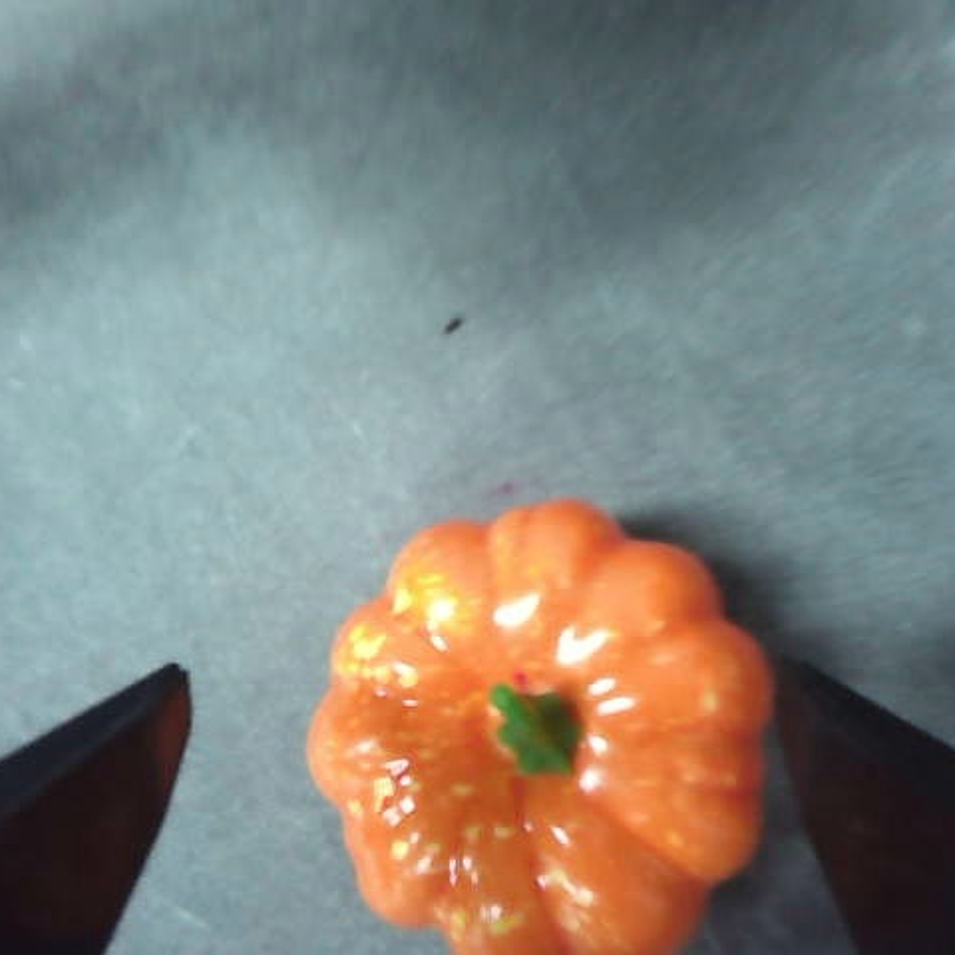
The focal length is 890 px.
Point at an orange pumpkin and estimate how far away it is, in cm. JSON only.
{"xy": [534, 747], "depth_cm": 13.9}
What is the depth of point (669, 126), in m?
0.218
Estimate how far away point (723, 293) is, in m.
0.207
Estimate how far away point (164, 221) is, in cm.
23.7
